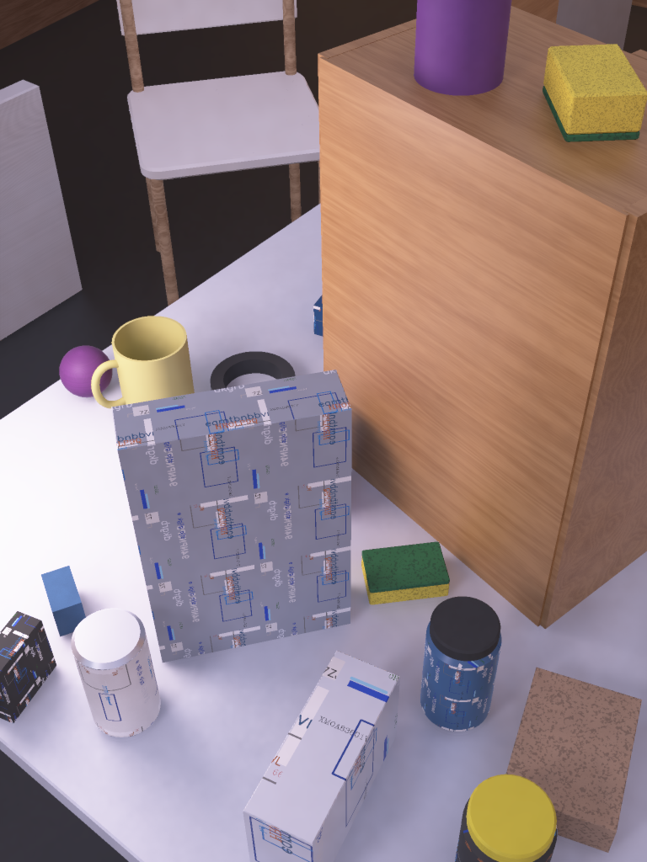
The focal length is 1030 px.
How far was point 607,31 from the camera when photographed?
3534 millimetres

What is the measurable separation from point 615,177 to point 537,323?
0.14 metres

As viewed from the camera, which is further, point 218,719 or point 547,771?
point 218,719

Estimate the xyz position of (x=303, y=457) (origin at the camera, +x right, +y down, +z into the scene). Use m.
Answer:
(-0.017, 0.023, 0.893)

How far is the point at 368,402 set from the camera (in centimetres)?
114.0

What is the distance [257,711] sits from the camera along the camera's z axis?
1003 millimetres

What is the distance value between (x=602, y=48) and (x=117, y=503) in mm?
712

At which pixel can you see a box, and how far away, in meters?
(241,510), 0.920 meters

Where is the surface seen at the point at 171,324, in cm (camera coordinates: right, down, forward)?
(-18.9, -13.3, 128.7)

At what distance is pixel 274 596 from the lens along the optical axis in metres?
1.01

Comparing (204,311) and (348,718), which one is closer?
(348,718)

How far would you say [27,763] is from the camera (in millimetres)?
968

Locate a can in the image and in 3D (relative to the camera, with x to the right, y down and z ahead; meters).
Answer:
(116, 672), at (-0.181, 0.212, 0.907)

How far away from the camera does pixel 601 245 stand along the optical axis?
764 mm

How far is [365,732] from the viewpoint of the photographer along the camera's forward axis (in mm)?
871

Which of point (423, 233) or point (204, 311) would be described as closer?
point (423, 233)

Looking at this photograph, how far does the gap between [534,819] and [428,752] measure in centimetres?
17.5

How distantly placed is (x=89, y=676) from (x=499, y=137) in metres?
0.58

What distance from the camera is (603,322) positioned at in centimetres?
79.9
